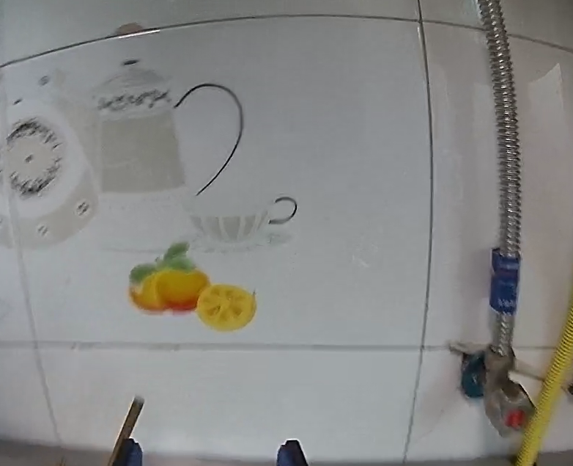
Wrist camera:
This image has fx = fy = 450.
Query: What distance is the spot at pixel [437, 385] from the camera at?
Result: I'd estimate 346 millimetres.
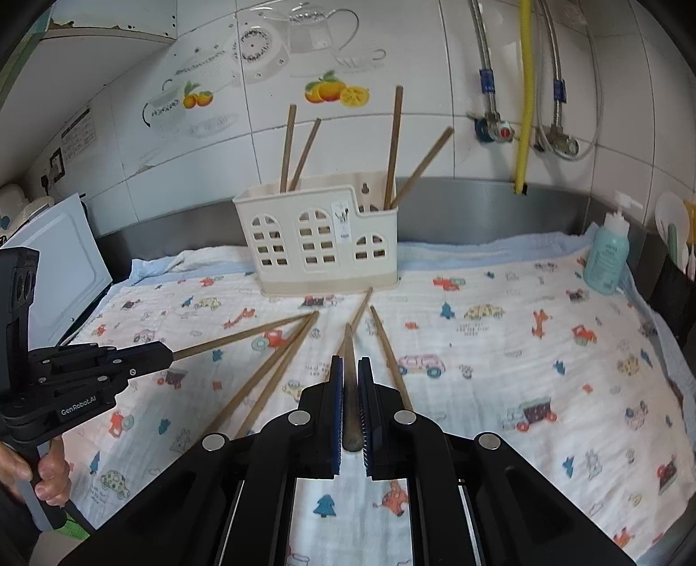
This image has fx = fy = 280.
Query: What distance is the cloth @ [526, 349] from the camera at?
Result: I'd estimate 242 millimetres.
